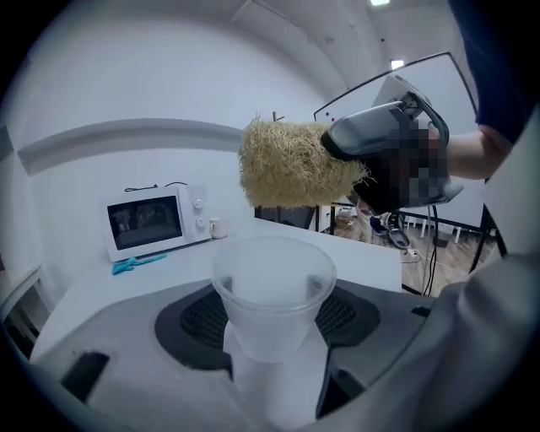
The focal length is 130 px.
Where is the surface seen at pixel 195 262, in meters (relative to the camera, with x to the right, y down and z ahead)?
(-0.241, 0.155, 0.362)

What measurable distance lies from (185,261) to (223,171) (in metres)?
0.83

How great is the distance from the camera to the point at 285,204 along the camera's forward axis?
0.279 feet

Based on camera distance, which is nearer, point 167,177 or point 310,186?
point 310,186

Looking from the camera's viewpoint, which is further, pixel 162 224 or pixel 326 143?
pixel 162 224

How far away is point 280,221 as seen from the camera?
0.88 metres

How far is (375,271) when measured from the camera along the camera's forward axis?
25.4 centimetres

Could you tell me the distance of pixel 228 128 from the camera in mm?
870

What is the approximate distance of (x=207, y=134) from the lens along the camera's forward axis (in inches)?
34.37

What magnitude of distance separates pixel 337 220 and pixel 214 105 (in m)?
2.79

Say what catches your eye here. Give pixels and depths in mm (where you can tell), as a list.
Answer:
- translucent plastic cup (272, 290)
- scrubber (290, 164): 66 mm

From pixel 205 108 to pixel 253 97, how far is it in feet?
1.66

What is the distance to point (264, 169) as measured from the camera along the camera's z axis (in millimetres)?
68

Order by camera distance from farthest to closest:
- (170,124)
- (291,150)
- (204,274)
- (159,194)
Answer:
(170,124) > (159,194) > (204,274) > (291,150)

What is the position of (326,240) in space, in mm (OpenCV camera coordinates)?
(220, 103, 472)

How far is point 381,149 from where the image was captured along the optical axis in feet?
0.21

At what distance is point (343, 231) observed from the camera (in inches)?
97.99
